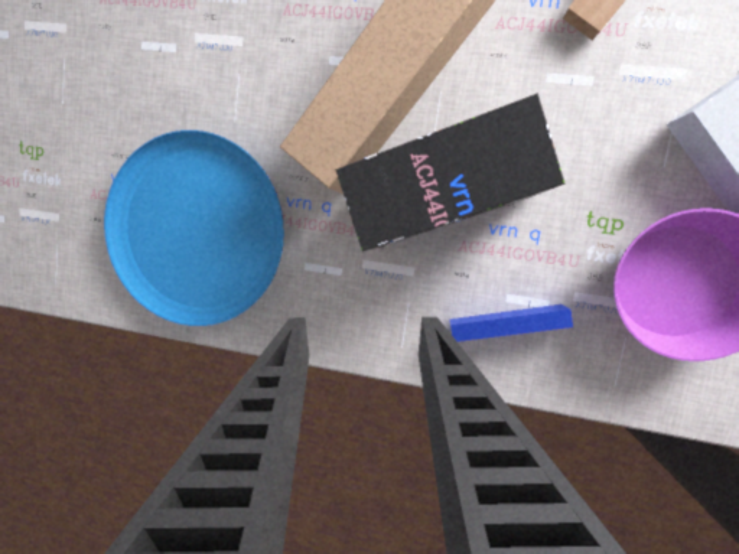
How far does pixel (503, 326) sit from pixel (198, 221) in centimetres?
25

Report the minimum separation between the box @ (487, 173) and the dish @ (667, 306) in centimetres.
6

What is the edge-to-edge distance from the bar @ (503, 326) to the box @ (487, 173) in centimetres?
7

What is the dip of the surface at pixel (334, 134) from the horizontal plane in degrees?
0

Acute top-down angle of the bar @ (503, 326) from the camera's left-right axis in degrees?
10

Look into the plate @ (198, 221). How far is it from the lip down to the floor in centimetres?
1

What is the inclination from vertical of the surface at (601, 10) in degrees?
90

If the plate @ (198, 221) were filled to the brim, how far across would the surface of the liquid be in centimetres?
15

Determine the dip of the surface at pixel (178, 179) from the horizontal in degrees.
0

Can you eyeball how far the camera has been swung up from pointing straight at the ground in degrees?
11

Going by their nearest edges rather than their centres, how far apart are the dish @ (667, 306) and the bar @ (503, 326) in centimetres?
3

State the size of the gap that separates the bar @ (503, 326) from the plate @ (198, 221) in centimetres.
14

